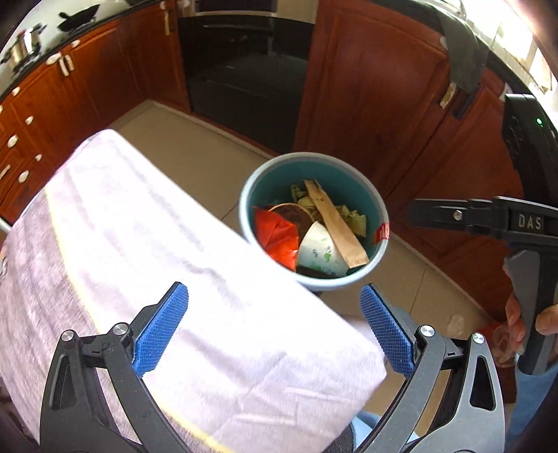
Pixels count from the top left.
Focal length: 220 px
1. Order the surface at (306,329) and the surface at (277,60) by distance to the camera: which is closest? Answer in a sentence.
Looking at the surface at (306,329) and the surface at (277,60), the camera sits closer to the surface at (306,329).
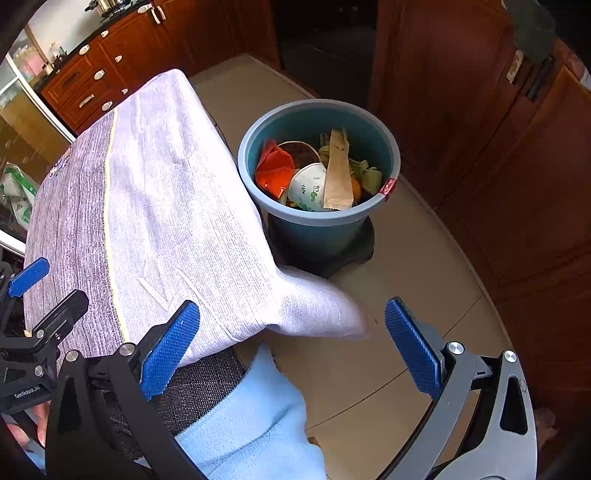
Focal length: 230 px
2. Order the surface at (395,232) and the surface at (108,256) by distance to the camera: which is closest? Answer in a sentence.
Looking at the surface at (395,232) and the surface at (108,256), the camera sits closer to the surface at (108,256).
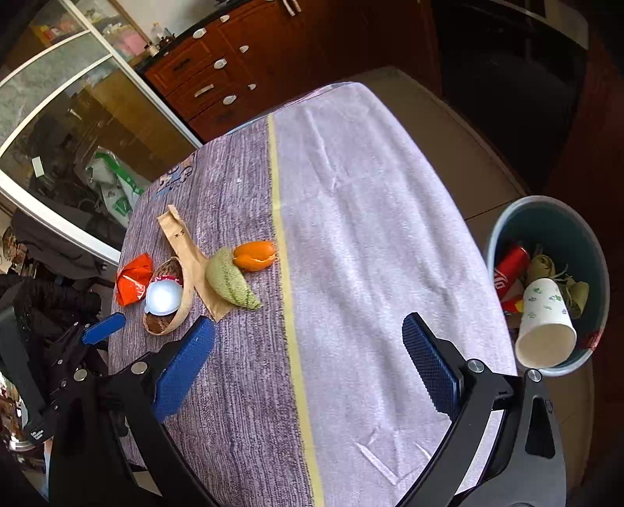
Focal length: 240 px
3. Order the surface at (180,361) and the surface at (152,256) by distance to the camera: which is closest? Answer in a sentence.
Looking at the surface at (180,361) and the surface at (152,256), the camera sits closer to the surface at (180,361).
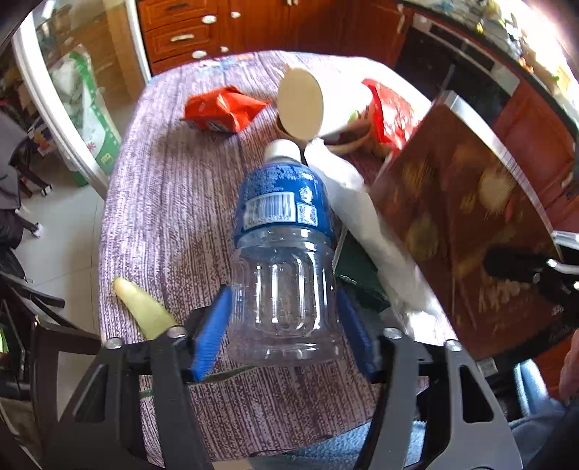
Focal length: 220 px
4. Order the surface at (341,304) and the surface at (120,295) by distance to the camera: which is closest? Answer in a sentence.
Looking at the surface at (341,304) and the surface at (120,295), the camera sits closer to the surface at (341,304).
